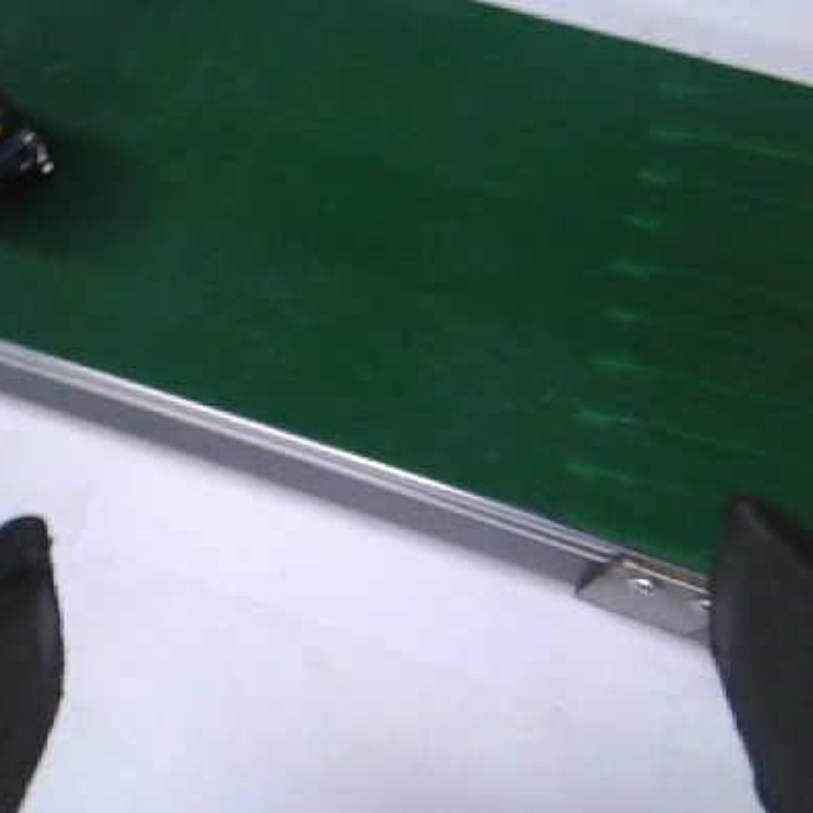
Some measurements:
1. distance from fingertips to the green conveyor belt at column 607, row 284?
A. 14 inches
B. 7 inches
B.
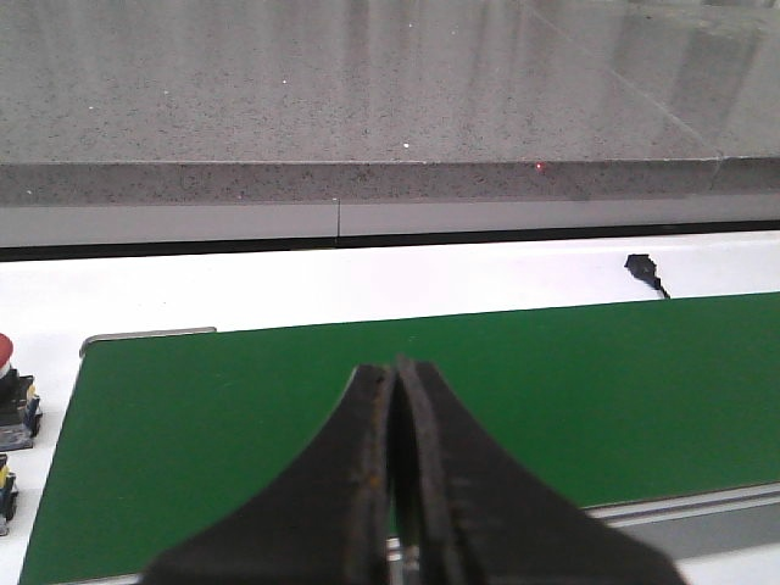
2. distance from fingertips to the red cap at column 6, row 346?
A. 13 inches
B. 2 inches
C. 7 inches
D. 4 inches
A.
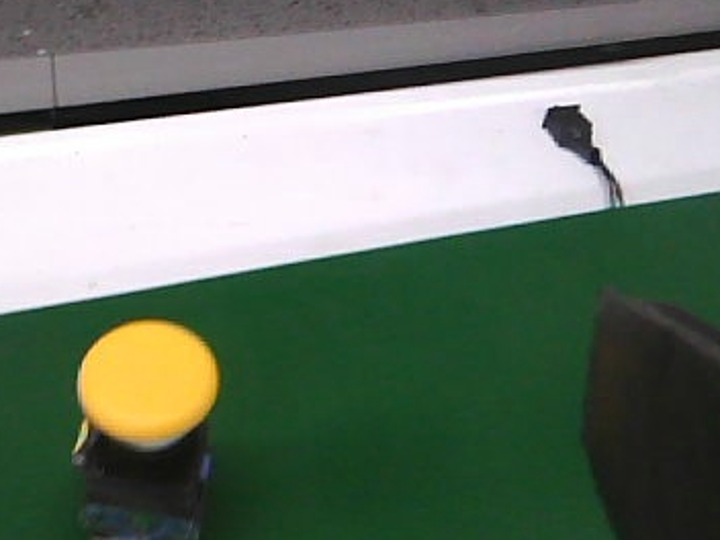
3. distance from fingertips to the green conveyor belt at column 401, row 485?
A. 10 inches
B. 5 inches
A.
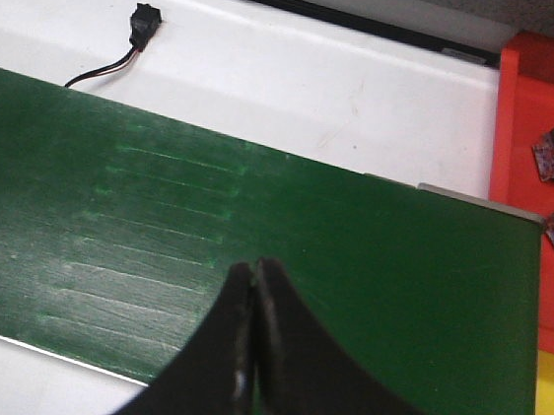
4. distance from fingertips to the red plastic tray at column 534, row 89?
A. 15 inches
B. 5 inches
C. 9 inches
D. 3 inches
A.
